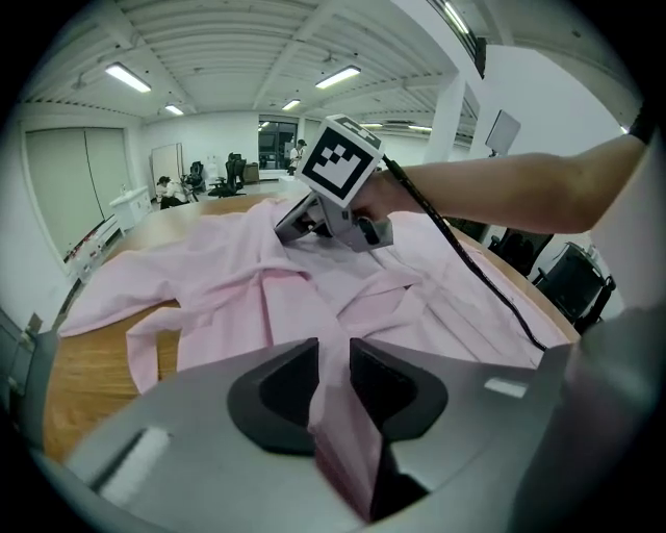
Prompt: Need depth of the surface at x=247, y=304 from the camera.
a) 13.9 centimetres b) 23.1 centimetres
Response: a)

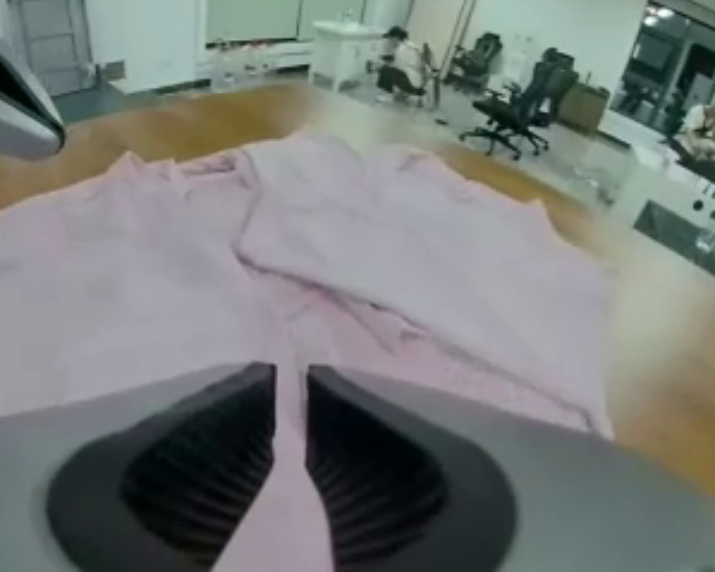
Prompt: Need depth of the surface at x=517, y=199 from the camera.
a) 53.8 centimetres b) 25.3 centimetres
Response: a)

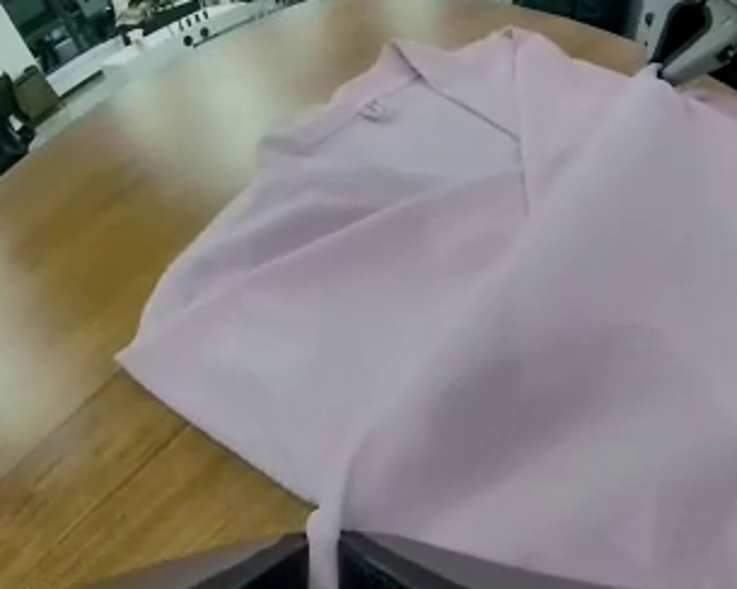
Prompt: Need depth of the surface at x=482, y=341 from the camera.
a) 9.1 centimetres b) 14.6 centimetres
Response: b)

